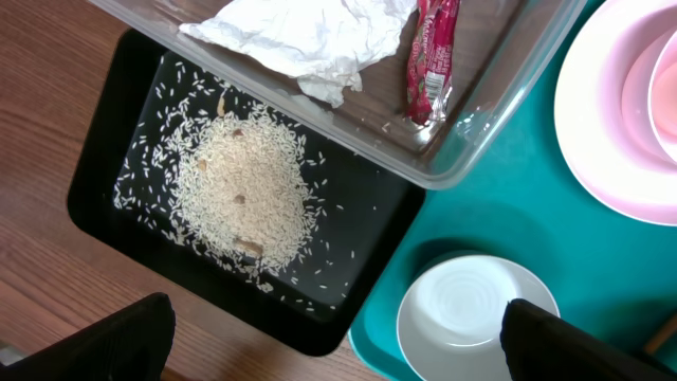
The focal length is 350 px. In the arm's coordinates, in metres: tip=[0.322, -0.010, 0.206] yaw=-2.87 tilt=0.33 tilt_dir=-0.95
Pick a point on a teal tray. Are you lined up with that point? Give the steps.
Teal tray: at (520, 215)
Spot straight below the gripper: (368, 191)
Gap right in the image ≈ 0.129 m
Gap up in the image ≈ -0.016 m
Image right, in the arm's axes = (cos(yaw), sin(yaw)) = (cos(-2.87), sin(-2.87)) = (-0.963, -0.268)
Image up, in the arm's axes = (-sin(yaw), cos(yaw)) = (0.268, -0.963)
Move = gap right × image right + gap up × image up = 0.129 × (-0.963, -0.268) + (-0.016) × (0.268, -0.963) = (-0.129, -0.019) m
New position = tip + move = (0.322, -0.010) + (-0.129, -0.019) = (0.193, -0.029) m
Length of the move = √((-0.129)² + (-0.019)²) = 0.130 m
Lined up (within 0.02 m)? 0.130 ≥ 0.02, so no
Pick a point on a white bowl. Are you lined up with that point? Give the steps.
White bowl: at (457, 300)
Spot straight below the gripper: (368, 191)
Gap right in the image ≈ 0.082 m
Gap up in the image ≈ -0.094 m
Image right, in the arm's axes = (cos(yaw), sin(yaw)) = (cos(-2.87), sin(-2.87)) = (-0.963, -0.268)
Image up, in the arm's axes = (-sin(yaw), cos(yaw)) = (0.268, -0.963)
Move = gap right × image right + gap up × image up = 0.082 × (-0.963, -0.268) + (-0.094) × (0.268, -0.963) = (-0.104, 0.069) m
New position = tip + move = (0.322, -0.010) + (-0.104, 0.069) = (0.218, 0.059) m
Length of the move = √((-0.104)² + 0.069²) = 0.125 m
Lined up (within 0.02 m)? 0.125 ≥ 0.02, so no
